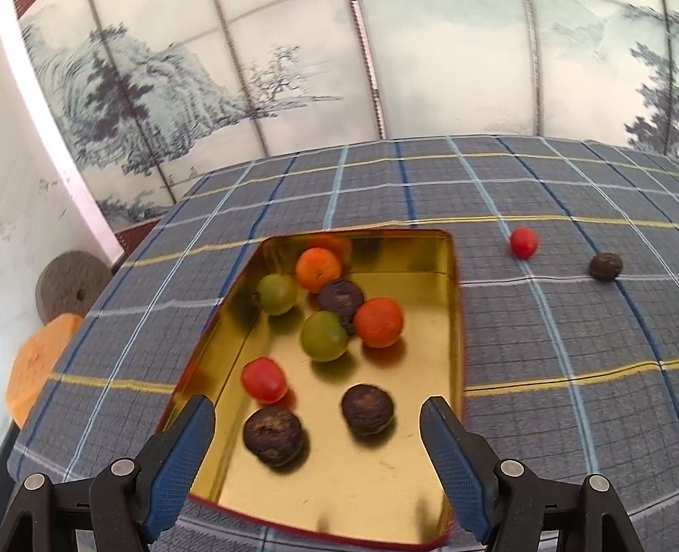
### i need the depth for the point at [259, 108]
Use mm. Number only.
1073

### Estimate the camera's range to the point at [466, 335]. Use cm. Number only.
24.3

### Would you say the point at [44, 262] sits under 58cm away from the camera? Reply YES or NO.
NO

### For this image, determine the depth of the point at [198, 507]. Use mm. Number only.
168

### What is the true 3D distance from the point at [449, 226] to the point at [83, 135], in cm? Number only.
162.3

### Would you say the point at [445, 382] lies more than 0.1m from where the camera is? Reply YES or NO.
YES

